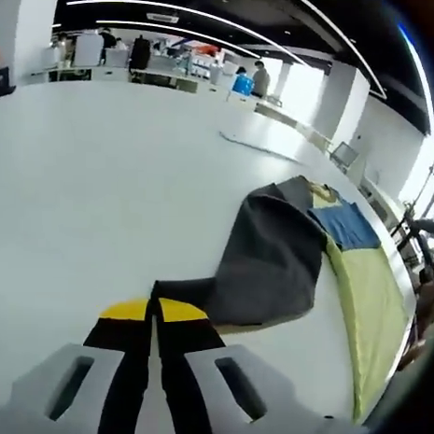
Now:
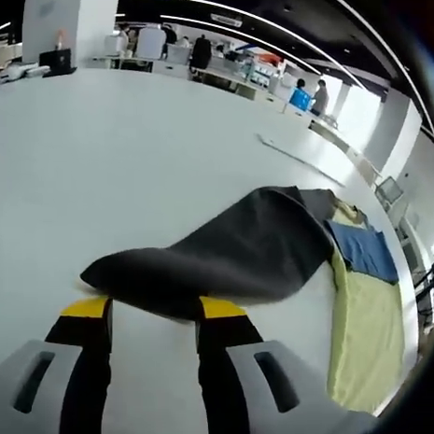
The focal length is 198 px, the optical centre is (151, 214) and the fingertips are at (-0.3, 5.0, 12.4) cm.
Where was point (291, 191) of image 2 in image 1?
[272, 190]
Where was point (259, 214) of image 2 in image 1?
[259, 227]
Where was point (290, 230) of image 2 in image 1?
[288, 232]
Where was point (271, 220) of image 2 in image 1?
[270, 230]
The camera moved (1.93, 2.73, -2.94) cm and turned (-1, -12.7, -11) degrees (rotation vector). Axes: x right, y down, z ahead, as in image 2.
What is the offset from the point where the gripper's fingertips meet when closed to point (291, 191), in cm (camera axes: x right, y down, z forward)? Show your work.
Same point in image 1: (272, 190)
Lens distortion: too large to triangulate
Depth ≈ 24.1 cm
Right of the camera ≈ 21.0 cm
Down from the camera ≈ -3.4 cm
Offset = (right, down, depth) − fingertips = (21.0, -3.4, 24.1) − (-0.3, 5.0, 12.4) = (21.3, -8.4, 11.7) cm
Between the fingers? no
